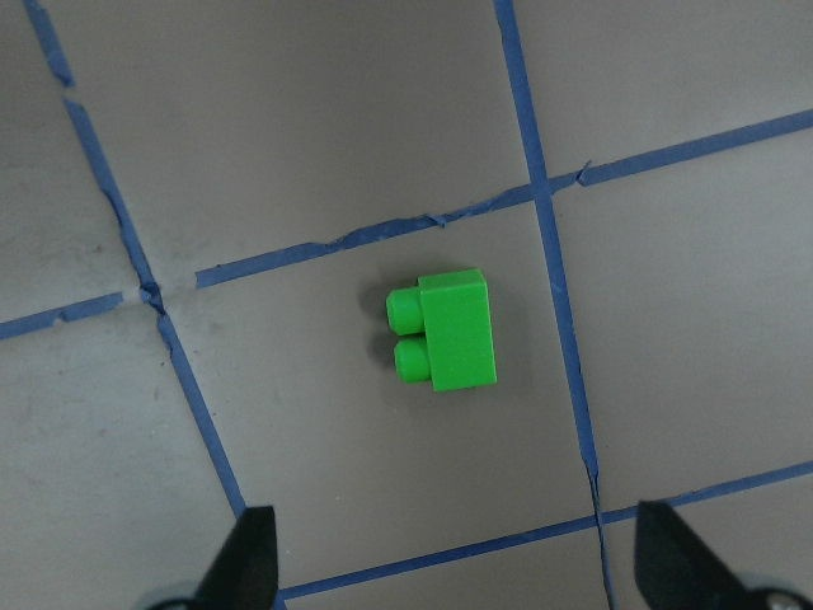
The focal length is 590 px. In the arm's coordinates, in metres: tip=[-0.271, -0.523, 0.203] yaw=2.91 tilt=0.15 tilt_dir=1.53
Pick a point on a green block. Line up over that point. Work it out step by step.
Green block: pixel (445, 311)
Spot straight below the gripper: (420, 325)
Gap right in the picture ≈ 0.014 m
Gap up in the picture ≈ 0.009 m
Picture right, in the arm's axes = (cos(yaw), sin(yaw)) = (cos(2.91), sin(2.91)) = (-0.973, 0.230)
Picture up, in the arm's axes = (-sin(yaw), cos(yaw)) = (-0.230, -0.973)
Move = gap right × picture right + gap up × picture up = 0.014 × (-0.973, 0.230) + 0.009 × (-0.230, -0.973) = (-0.016, -0.006) m
Goal = tip + move = (-0.271, -0.523) + (-0.016, -0.006) = (-0.287, -0.529) m
Distance to move = √((-0.016)² + (-0.006)²) = 0.017 m
Lined up before the move (within 0.02 m)? 0.017 < 0.02, so yes
